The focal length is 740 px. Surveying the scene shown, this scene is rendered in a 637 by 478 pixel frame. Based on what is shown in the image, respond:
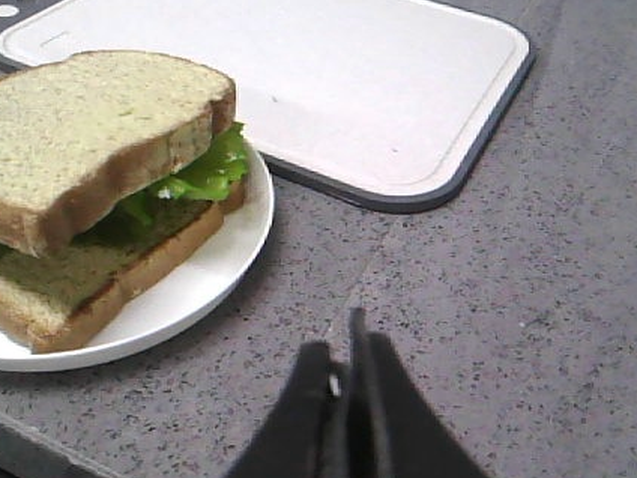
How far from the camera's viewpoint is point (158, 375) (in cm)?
30.2

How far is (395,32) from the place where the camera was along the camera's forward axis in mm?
515

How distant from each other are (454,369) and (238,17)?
310mm

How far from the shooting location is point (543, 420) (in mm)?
301

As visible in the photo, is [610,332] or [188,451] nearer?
[188,451]

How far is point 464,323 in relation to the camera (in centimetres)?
33.4

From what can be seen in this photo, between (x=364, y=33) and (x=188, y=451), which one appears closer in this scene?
(x=188, y=451)

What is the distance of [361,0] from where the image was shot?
546 millimetres

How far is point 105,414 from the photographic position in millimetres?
288

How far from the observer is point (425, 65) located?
48.5 cm

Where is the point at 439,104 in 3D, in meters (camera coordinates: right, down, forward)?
(0.075, -0.083, 0.451)

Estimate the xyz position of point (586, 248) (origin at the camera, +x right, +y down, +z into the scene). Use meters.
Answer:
(0.137, 0.005, 0.376)

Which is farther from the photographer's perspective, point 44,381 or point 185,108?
point 185,108

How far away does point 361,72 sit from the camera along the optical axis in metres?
0.47

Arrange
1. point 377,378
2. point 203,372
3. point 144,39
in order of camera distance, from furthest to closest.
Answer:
point 144,39
point 203,372
point 377,378

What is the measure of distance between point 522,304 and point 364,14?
27.6 centimetres

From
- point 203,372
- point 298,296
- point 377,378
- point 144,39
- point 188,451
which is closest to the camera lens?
point 377,378

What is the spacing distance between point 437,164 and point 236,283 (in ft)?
0.49

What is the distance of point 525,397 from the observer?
0.31m

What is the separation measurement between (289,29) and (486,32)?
143mm

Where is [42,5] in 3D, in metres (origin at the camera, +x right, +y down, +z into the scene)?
(-0.186, -0.158, 0.498)

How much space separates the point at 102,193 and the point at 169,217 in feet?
0.19

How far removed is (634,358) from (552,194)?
0.363ft
